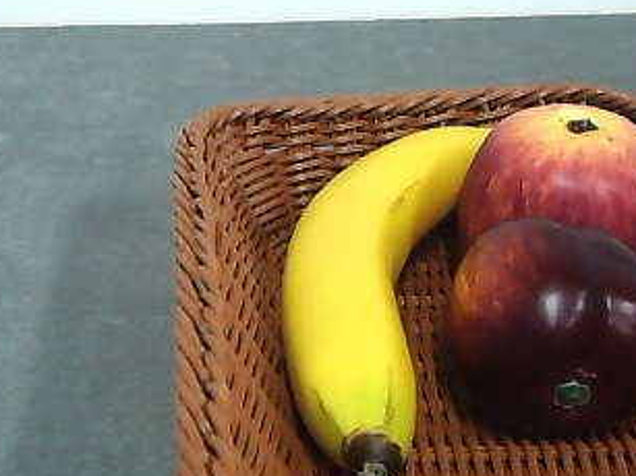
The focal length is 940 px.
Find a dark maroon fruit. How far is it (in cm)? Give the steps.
Location: (562, 330)
Edge pixels: (542, 434), (580, 226)
Span in pixels = √((580 - 542)² + (434 - 226)²) = 211 px
Actual span ≈ 6.4 cm
Depth = focal length · actual span / span in pixels = 940 · 6.4 / 211 = 28.5 cm
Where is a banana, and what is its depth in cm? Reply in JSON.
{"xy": [355, 236], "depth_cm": 31.8}
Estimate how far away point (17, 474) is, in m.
0.300
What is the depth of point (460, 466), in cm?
28.8
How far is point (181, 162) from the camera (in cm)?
35.3
